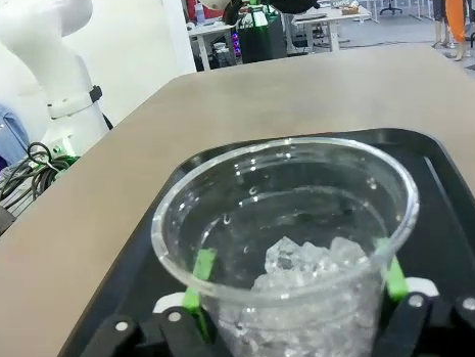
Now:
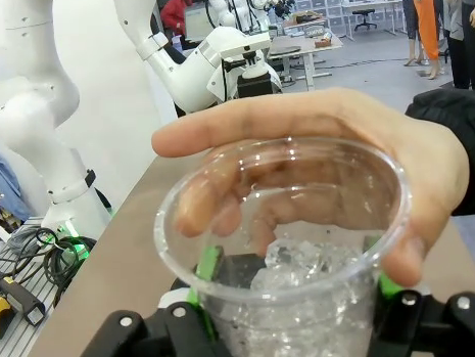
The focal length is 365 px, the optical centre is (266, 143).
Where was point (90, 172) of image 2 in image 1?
[96, 87]
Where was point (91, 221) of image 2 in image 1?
[91, 139]
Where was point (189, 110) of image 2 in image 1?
[212, 3]
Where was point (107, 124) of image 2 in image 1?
[123, 76]
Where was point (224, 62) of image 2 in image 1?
out of view
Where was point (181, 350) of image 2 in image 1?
on the gripper
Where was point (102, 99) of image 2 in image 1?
[119, 50]
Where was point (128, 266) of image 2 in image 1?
[123, 164]
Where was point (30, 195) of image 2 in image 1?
hidden
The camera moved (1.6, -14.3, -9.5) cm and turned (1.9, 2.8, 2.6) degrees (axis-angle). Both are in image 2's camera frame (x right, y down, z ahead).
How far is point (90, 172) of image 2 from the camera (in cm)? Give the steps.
Match in image 1: (96, 87)
Lens distortion: too large to triangulate
Depth by eye: about 79.0 cm
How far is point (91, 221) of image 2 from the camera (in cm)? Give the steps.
Match in image 1: (91, 139)
Lens distortion: too large to triangulate
Depth by eye: about 76.4 cm
